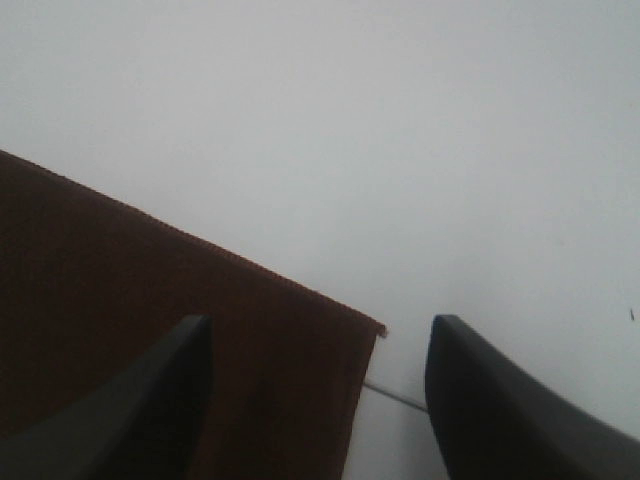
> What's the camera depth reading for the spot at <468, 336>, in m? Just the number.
0.105
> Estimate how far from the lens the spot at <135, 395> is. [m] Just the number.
0.081
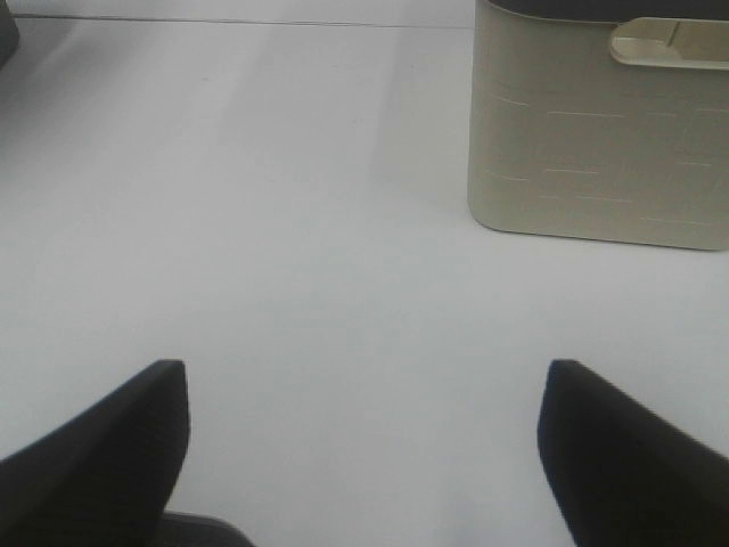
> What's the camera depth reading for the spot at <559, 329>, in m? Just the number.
0.411
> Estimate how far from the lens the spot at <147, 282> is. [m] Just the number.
0.445
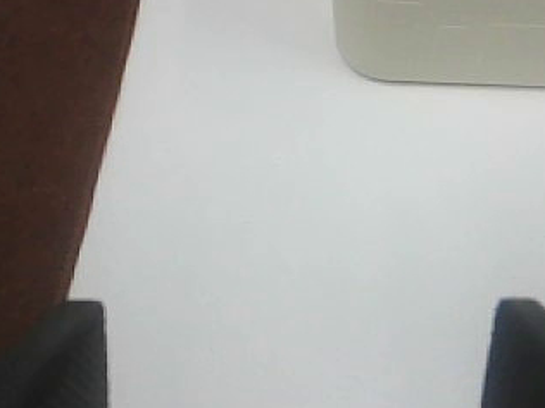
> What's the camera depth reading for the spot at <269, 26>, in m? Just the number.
0.498
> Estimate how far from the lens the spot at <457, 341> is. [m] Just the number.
0.386
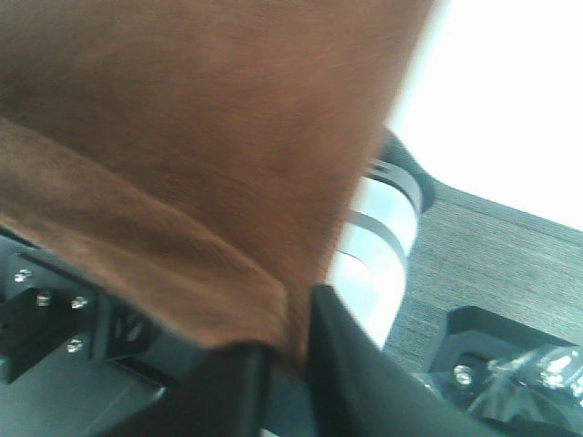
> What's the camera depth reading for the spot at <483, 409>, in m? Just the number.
0.230
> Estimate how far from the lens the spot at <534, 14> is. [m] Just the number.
0.219
